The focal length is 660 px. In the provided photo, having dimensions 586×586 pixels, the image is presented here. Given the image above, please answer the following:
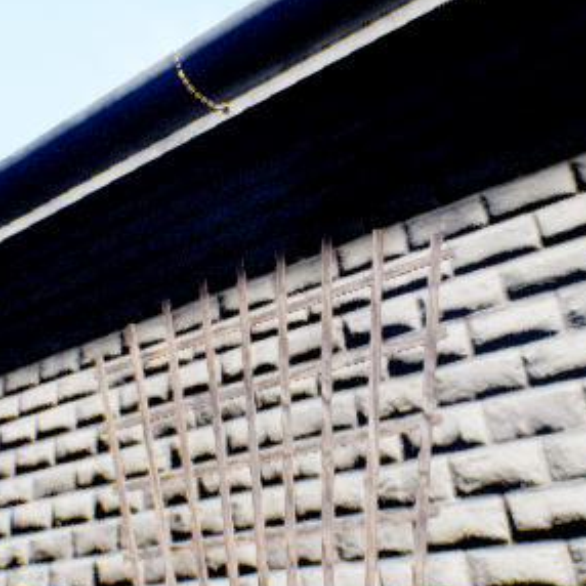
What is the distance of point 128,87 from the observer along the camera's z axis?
230cm

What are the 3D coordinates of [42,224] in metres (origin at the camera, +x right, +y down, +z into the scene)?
(-1.12, -0.32, 2.98)

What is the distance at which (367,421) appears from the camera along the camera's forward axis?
1.93m

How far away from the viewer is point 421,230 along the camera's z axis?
77.7 inches

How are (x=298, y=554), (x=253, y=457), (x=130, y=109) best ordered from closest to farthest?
1. (x=298, y=554)
2. (x=253, y=457)
3. (x=130, y=109)

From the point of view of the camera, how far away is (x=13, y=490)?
2825 mm

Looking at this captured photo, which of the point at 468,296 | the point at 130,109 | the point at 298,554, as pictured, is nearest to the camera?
the point at 468,296

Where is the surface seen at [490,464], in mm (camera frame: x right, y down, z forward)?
(511, 436, 1697)

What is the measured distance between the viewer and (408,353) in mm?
1905

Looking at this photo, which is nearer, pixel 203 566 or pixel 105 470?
pixel 203 566

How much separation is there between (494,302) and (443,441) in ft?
1.32

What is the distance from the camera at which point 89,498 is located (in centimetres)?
255

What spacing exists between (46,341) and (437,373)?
1859mm

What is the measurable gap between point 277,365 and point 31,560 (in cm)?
132

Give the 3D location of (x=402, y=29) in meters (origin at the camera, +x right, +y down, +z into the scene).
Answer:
(0.35, -0.84, 2.02)

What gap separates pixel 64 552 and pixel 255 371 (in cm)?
106

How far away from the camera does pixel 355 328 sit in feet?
6.66

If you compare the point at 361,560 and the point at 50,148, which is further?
the point at 50,148

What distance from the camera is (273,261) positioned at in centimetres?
229

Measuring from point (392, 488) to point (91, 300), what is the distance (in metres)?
1.59

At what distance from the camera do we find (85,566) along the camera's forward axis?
2.47 metres

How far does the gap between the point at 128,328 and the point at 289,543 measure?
3.56ft

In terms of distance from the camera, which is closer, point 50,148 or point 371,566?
point 371,566
